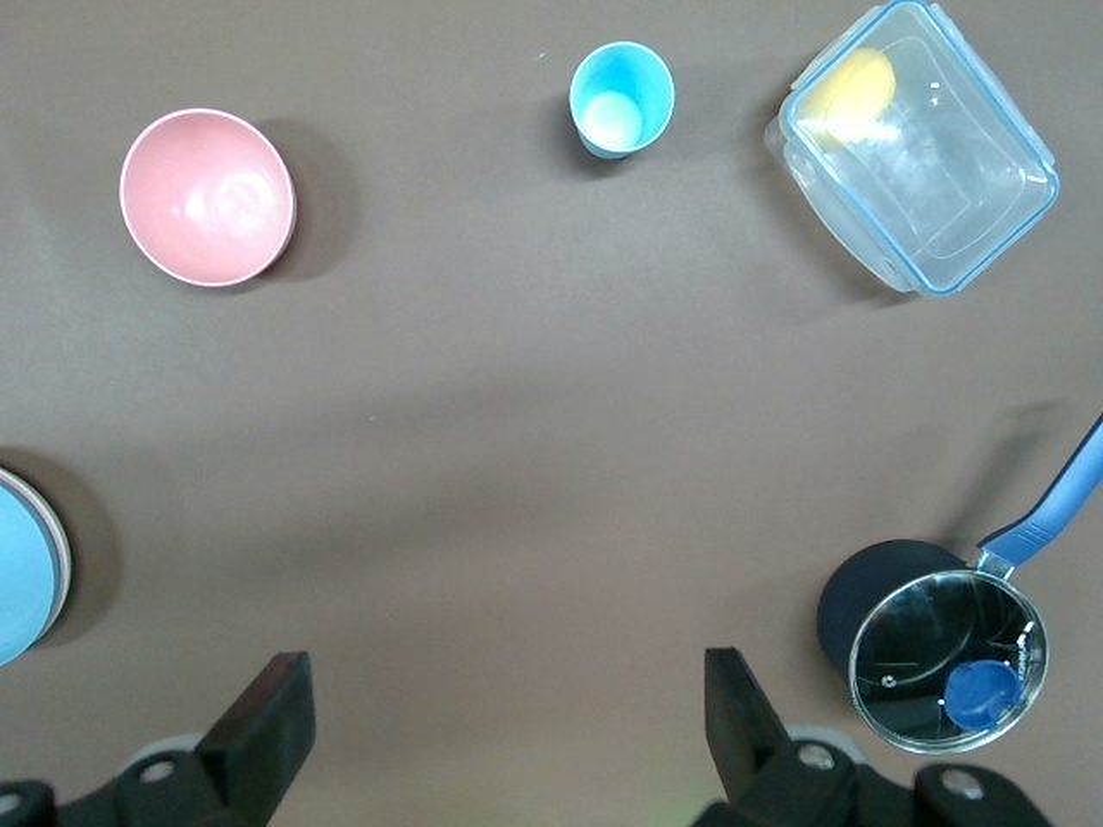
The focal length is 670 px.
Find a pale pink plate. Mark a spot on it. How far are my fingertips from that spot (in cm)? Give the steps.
Where the fingertips would meet: at (511, 659), depth ≈ 16.4 cm
Pale pink plate: at (204, 188), depth ≈ 56.0 cm
Forward = object depth - fingertip depth = 56.0 - 16.4 = 39.6 cm
Right of the fingertips ≈ -28.7 cm
Down from the fingertips ≈ -25.3 cm
Distance = √(forward² + right² + down²) = √(39.6² + (-28.7)² + (-25.3)²) = 55.1 cm
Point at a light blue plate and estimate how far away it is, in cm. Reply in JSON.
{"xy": [31, 538], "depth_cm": 60.2}
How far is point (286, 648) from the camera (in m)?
0.65
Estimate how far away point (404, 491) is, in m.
0.62
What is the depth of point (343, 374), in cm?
60.2
